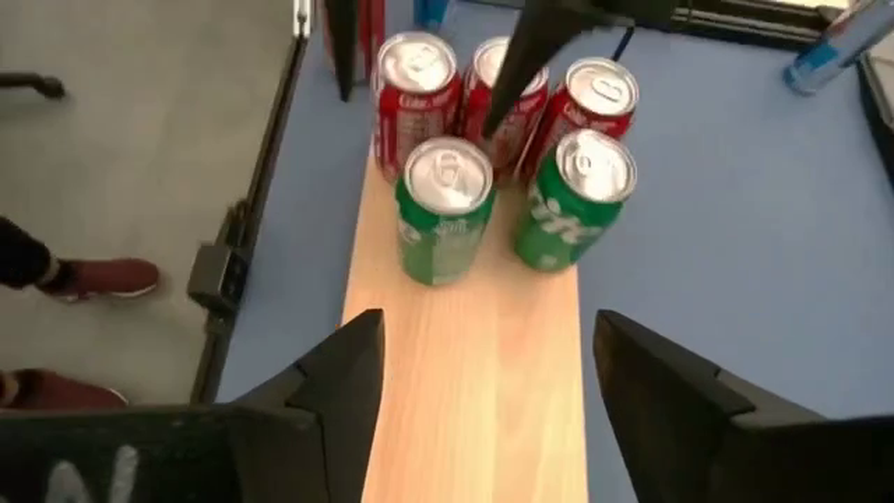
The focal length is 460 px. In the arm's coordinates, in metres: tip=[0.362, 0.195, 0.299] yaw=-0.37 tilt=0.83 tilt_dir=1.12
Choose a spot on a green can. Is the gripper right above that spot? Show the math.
Green can: pixel (444, 193)
Where the gripper would land: (439, 433)
Offset right in the picture ≈ -0.006 m
Offset up in the picture ≈ 0.123 m
Picture right, in the arm's axes = (cos(yaw), sin(yaw)) = (cos(-0.37), sin(-0.37)) = (0.932, -0.362)
Picture up, in the arm's axes = (-sin(yaw), cos(yaw)) = (0.362, 0.932)
Move = offset right × picture right + offset up × picture up = -0.006 × (0.932, -0.362) + 0.123 × (0.362, 0.932) = (0.039, 0.117) m
Goal = tip + move = (0.362, 0.195) + (0.039, 0.117) = (0.401, 0.312) m
Distance to move = √(0.039² + 0.117²) = 0.123 m
Lined up (within 0.02 m)? 0.123 ≥ 0.02, so no
